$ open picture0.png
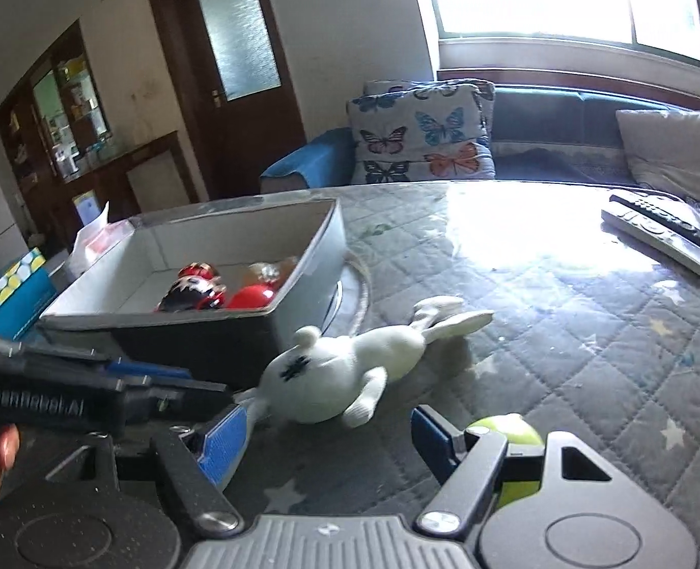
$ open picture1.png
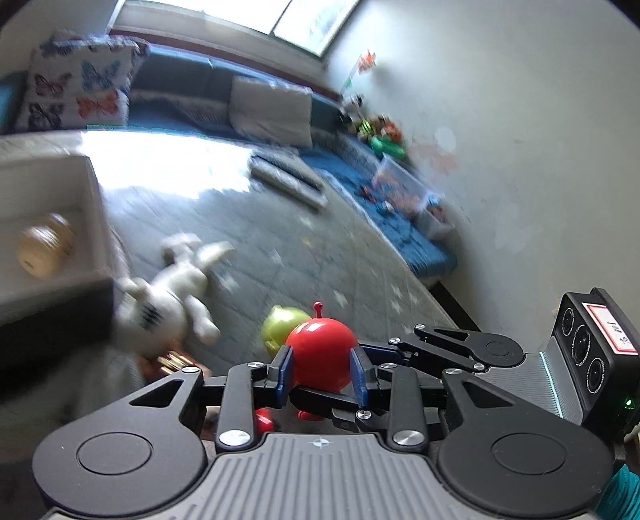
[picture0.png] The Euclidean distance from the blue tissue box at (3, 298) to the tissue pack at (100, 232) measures 19.8 centimeters.
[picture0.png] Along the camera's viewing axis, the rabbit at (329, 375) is 20.6 centimeters out.
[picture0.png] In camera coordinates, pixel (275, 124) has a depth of 224.9 centimeters.
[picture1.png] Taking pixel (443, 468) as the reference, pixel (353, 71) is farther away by 211.3 centimeters.
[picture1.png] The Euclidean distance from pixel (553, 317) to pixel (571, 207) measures 69.0 centimeters.
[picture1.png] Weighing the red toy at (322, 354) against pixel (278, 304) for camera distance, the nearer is the red toy at (322, 354).
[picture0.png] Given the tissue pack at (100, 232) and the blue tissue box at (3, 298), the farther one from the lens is the tissue pack.
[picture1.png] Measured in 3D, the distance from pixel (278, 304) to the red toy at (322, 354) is 16.0 centimeters.
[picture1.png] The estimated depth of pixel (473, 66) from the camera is 150.8 centimeters.
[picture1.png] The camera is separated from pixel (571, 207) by 127.6 centimeters.
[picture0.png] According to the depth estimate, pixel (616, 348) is 22.6 centimeters from the camera.
